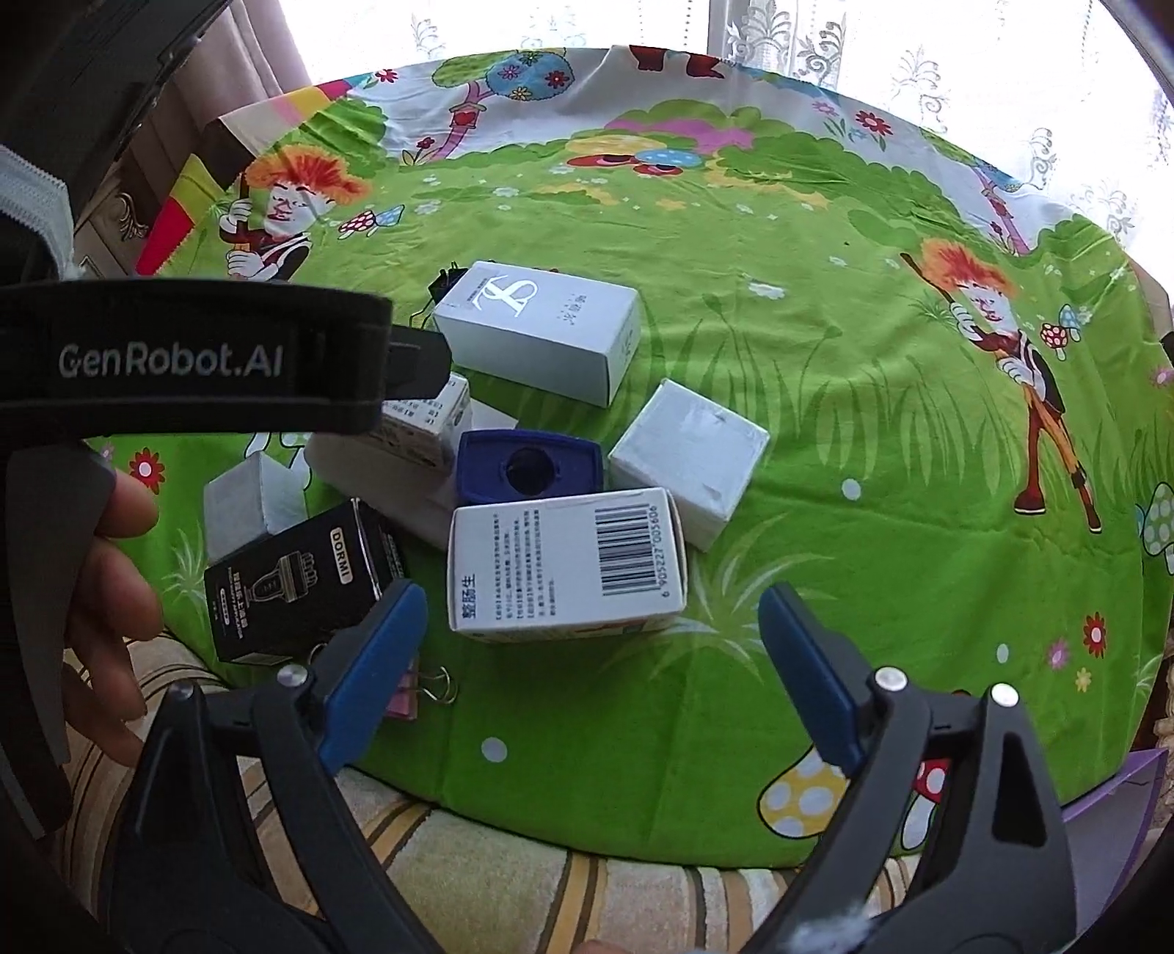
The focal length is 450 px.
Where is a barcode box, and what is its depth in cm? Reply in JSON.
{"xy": [560, 568], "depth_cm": 12.7}
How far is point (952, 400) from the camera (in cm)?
19.6
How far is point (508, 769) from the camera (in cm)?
13.2
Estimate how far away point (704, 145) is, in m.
0.334
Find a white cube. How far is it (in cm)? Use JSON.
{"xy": [687, 445], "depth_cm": 15.0}
